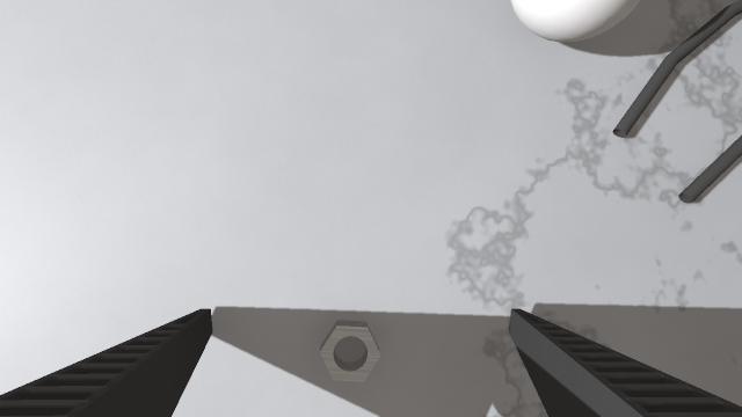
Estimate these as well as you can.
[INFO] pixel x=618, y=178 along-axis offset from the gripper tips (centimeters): 2
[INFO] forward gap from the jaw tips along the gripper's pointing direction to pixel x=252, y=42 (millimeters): 30
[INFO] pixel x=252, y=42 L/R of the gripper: left
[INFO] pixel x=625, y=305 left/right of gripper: right
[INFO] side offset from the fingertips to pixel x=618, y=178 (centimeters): 9 right
